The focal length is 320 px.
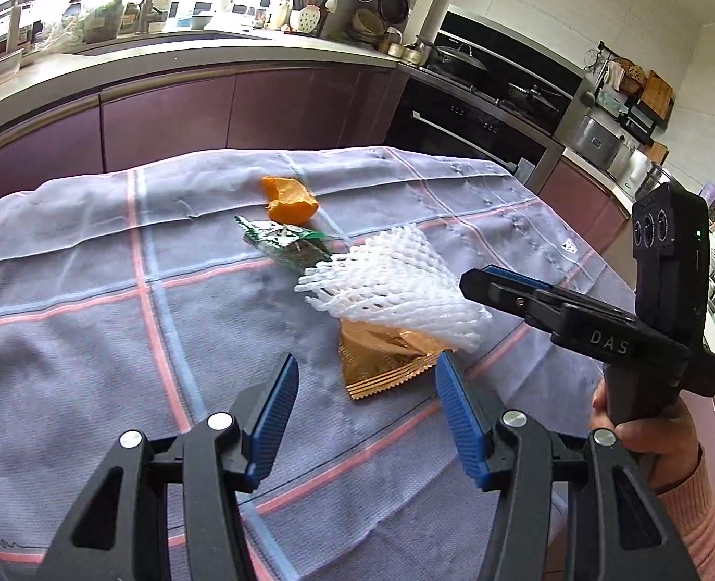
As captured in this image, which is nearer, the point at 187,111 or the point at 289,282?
the point at 289,282

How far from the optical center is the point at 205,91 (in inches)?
20.91

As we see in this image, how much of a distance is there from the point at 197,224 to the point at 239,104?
60.0cm

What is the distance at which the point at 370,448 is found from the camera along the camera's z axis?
0.526 feet

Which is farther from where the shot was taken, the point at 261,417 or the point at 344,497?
the point at 344,497

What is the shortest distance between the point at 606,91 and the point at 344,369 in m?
2.22

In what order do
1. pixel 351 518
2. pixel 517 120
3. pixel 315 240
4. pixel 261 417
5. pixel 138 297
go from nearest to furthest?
1. pixel 261 417
2. pixel 351 518
3. pixel 138 297
4. pixel 315 240
5. pixel 517 120

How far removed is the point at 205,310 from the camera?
0.19 m

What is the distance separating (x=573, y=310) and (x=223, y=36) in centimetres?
127.2

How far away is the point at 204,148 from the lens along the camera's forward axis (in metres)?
0.64

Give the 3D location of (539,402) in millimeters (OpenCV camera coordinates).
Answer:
(144, 91, 215)

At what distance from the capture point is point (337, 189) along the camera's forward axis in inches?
12.68

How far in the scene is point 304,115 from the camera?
3.077 ft

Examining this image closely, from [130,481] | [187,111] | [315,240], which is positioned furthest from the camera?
[187,111]

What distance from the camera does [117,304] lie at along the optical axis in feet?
0.54

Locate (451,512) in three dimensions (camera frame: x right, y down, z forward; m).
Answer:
(0.052, 0.126, 0.143)

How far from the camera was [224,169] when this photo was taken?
0.28 m

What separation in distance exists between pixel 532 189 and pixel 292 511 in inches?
63.54

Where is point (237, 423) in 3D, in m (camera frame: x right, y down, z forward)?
(-0.033, 0.036, 0.078)

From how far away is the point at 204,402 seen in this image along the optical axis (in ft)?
0.49

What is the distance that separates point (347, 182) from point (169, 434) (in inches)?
11.51

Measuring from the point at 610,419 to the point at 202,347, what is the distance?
0.25 metres

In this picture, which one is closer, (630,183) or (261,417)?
(261,417)
